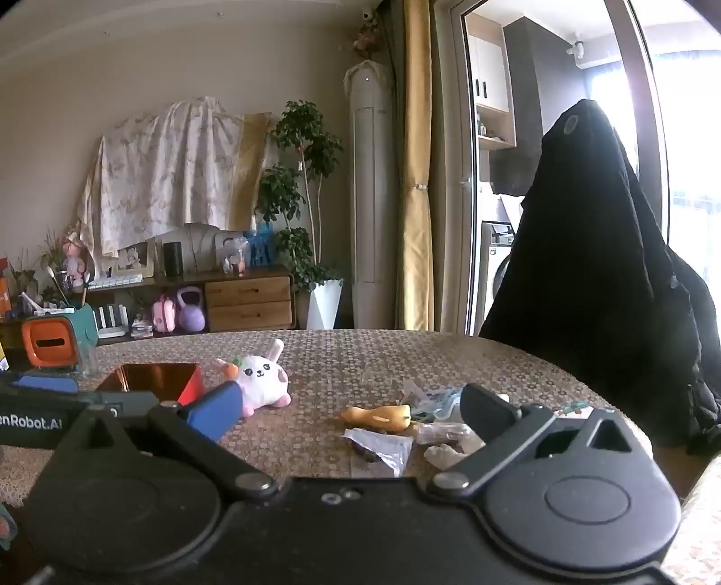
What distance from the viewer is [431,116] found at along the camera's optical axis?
5.370 feet

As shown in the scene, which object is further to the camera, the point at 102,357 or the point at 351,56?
the point at 351,56

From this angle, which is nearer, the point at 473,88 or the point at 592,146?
the point at 592,146

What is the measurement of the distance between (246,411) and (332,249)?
171.7 cm

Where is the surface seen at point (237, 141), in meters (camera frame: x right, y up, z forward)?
(-0.747, 1.056, 1.866)

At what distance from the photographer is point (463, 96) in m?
1.543

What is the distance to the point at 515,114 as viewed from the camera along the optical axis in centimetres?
209.4

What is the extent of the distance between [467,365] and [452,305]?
4.094 feet

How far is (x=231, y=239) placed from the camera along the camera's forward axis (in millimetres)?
1975

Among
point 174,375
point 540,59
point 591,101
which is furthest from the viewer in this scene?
point 540,59

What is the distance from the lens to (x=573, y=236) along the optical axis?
0.751 metres

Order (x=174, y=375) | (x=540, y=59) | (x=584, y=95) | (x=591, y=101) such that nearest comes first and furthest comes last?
(x=174, y=375) < (x=591, y=101) < (x=540, y=59) < (x=584, y=95)

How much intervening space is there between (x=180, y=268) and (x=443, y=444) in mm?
2024

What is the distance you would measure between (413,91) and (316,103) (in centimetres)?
69.4

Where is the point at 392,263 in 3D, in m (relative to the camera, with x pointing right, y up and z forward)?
(0.228, 0.258, 1.985)

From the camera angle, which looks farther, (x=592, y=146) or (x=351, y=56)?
(x=351, y=56)

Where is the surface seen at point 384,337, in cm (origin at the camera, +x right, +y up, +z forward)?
(7.8, -8.1, 88.1)

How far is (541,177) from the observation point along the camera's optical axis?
0.863 meters

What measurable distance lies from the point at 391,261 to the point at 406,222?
0.279 metres

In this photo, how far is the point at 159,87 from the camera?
161.0 cm

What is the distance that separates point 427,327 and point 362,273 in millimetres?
512

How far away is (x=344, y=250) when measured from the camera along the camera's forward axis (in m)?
2.150

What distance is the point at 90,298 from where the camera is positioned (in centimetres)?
166.5
